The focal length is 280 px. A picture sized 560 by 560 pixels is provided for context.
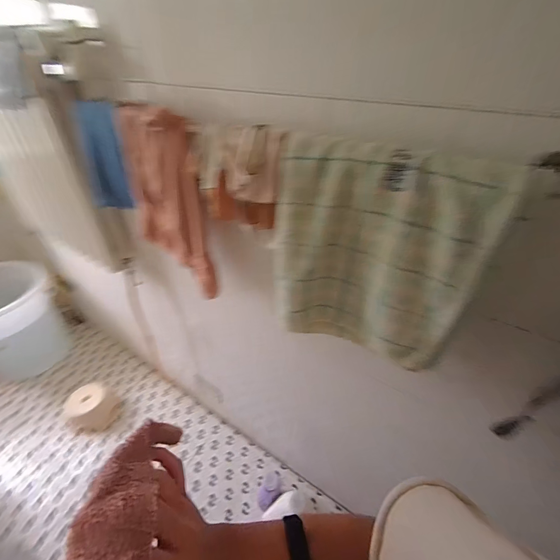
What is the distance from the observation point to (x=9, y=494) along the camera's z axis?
1186 millimetres

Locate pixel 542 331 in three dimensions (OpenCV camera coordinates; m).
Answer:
(0.417, 0.081, 0.437)

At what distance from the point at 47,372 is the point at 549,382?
2.223 m

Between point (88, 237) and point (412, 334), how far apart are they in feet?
3.396

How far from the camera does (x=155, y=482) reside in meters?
0.239

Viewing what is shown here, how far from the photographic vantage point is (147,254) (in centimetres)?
99.7

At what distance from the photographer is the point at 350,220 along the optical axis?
441mm

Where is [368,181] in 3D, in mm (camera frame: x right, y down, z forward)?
(129, -144, 402)

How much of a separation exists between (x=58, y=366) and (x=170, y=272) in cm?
125.7

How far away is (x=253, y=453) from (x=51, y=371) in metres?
1.320

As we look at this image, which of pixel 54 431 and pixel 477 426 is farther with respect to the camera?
pixel 54 431

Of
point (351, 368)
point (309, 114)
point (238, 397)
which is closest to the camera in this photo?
point (309, 114)

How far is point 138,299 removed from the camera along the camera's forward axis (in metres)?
1.072

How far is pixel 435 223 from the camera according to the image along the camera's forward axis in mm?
369

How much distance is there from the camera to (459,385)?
674mm

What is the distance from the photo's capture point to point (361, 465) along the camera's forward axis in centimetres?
109.3

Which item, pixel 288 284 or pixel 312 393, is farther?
pixel 312 393

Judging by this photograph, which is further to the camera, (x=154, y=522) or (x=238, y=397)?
(x=238, y=397)

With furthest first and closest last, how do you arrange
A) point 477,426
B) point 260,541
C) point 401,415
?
point 401,415 → point 477,426 → point 260,541

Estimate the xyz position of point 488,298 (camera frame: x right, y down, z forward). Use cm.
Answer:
(38.9, 3.4, 51.4)

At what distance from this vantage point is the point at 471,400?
65.3 cm

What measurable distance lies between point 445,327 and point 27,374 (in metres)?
2.148

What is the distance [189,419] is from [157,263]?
899 mm
